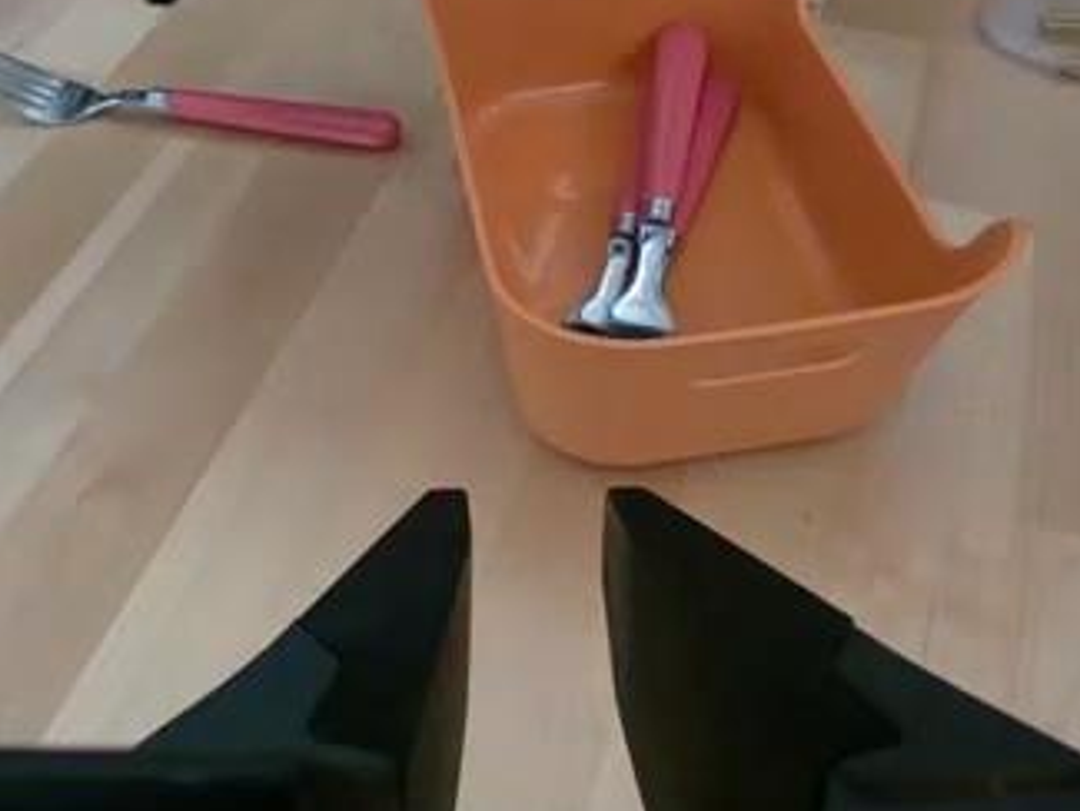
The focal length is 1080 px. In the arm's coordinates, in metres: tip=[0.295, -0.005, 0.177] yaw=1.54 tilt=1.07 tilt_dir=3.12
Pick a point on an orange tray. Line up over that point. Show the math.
Orange tray: at (530, 134)
Spot straight below the gripper: below the picture
Offset right in the picture ≈ 0.025 m
Offset up in the picture ≈ 0.284 m
Picture right, in the arm's axes = (cos(yaw), sin(yaw)) = (cos(1.54), sin(1.54)) = (0.031, 1.000)
Picture up, in the arm's axes = (-sin(yaw), cos(yaw)) = (-1.000, 0.031)
Move = offset right × picture right + offset up × picture up = 0.025 × (0.031, 1.000) + 0.284 × (-1.000, 0.031) = (-0.283, 0.034) m
Goal = tip + move = (0.295, -0.005) + (-0.283, 0.034) = (0.012, 0.029) m
Length of the move = √((-0.283)² + 0.034²) = 0.285 m
Lined up before moving (within 0.02 m)? 0.285 ≥ 0.02, so no
